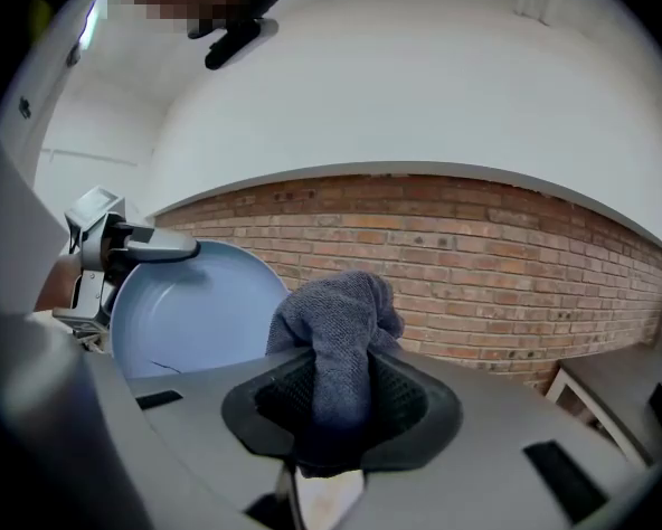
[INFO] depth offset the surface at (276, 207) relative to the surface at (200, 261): 61.6cm
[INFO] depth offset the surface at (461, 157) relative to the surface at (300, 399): 27.1cm
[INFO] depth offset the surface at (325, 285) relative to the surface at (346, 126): -38.5cm
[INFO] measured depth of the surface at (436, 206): 53.4cm
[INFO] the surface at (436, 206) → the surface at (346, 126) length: 43.4cm
